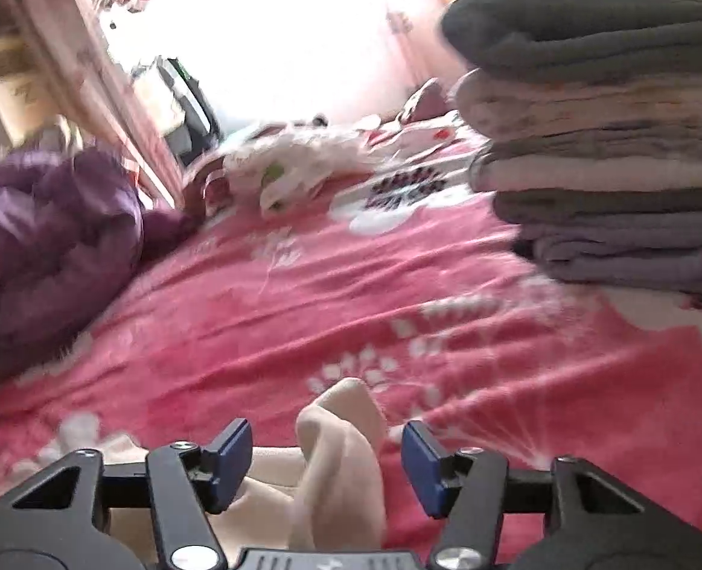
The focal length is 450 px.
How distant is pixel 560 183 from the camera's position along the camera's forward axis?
29.4cm

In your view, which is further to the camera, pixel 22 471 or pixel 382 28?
pixel 382 28

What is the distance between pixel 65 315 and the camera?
2.076 ft

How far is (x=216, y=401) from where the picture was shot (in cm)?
34.4

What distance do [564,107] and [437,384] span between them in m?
0.211

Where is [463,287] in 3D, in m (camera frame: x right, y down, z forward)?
(0.090, 0.001, 0.353)

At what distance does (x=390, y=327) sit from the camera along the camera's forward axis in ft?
1.118

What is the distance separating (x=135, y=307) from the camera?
61.5 cm

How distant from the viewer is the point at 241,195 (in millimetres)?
771

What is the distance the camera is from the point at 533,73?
264 mm

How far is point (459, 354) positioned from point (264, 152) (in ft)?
1.848

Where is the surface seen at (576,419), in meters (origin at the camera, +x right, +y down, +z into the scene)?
(0.124, 0.071, 0.215)

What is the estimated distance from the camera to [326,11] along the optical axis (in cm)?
295.7

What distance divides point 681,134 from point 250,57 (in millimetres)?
3396

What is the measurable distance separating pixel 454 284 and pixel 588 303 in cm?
11.2

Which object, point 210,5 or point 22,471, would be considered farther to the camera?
point 210,5

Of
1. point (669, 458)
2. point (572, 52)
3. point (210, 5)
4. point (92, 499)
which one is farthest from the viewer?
point (210, 5)

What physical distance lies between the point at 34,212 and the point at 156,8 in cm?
297.3

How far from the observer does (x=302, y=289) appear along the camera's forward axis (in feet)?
1.478

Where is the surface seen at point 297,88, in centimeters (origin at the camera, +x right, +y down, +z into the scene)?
(-39.2, -150.9, 319.8)

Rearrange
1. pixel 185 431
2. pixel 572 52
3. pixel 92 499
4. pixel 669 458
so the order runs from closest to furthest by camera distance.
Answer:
pixel 92 499, pixel 669 458, pixel 572 52, pixel 185 431

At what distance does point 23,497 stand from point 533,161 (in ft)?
1.103

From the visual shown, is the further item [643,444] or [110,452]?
[110,452]
